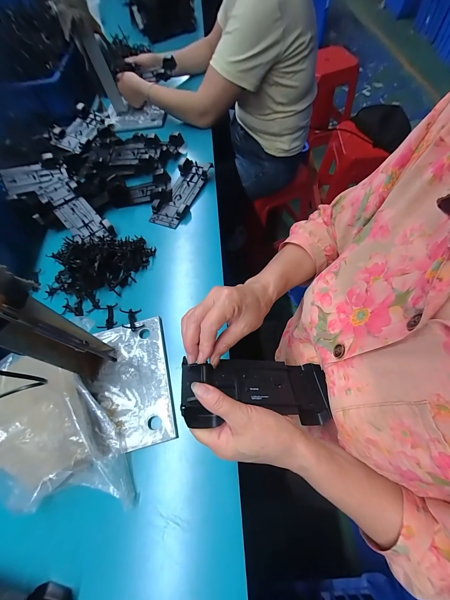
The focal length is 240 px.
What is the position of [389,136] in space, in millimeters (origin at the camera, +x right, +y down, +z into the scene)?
(664, -647, 1010)

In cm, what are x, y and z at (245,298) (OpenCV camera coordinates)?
(2.3, 0.1, 26.9)

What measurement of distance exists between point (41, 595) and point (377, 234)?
52.9 centimetres

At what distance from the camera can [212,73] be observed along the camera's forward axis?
0.621 m

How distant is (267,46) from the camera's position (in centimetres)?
59.1

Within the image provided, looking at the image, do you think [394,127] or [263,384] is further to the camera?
[394,127]

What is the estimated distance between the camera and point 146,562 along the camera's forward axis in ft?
0.830

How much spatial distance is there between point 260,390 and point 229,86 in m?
0.724

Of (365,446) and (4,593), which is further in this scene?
(4,593)

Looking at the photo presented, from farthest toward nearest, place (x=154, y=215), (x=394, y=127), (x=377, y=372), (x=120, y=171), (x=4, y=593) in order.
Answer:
(x=394, y=127) > (x=120, y=171) > (x=154, y=215) > (x=4, y=593) > (x=377, y=372)

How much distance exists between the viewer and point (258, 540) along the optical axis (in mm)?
577

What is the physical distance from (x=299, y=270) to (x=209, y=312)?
158 mm

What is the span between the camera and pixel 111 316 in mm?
424

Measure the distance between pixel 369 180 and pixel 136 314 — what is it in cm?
39.5

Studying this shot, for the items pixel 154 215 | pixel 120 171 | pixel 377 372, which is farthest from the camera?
pixel 120 171

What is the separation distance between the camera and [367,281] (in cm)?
22.9

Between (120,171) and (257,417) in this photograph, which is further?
(120,171)

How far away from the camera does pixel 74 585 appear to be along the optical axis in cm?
24.6

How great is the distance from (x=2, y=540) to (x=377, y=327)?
0.482 metres

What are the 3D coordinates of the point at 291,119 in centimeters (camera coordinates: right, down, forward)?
(20.0, -52.9, 75.7)

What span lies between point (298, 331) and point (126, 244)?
1.218ft

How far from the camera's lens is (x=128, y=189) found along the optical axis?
59.2 centimetres

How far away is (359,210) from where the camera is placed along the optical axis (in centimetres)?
29.5
